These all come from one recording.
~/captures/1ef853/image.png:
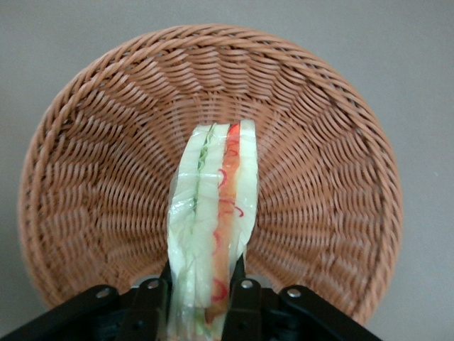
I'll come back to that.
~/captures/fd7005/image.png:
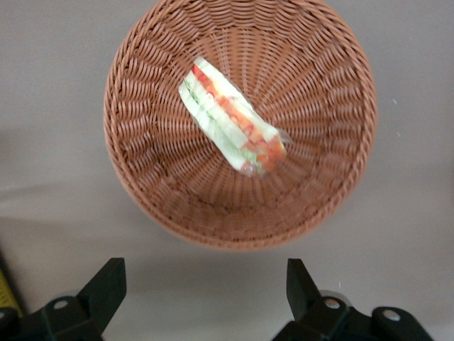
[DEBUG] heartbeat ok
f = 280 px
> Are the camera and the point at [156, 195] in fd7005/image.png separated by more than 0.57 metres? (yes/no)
no
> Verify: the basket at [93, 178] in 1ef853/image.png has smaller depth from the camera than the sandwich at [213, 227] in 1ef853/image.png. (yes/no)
no
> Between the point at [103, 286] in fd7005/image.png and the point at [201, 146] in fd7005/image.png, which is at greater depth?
Probably the point at [201, 146] in fd7005/image.png.
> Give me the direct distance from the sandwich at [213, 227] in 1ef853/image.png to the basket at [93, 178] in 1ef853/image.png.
I'd say 0.152 metres.
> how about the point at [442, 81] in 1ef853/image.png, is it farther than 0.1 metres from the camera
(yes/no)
yes
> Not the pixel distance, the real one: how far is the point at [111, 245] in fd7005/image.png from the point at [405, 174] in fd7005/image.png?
It comes to 0.428 metres.
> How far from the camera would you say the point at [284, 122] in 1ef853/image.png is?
The depth is 0.243 metres.
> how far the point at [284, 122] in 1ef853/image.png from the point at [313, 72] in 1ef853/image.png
0.055 metres
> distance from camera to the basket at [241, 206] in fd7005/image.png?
Around 0.367 metres.
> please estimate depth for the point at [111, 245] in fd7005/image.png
About 0.404 metres.
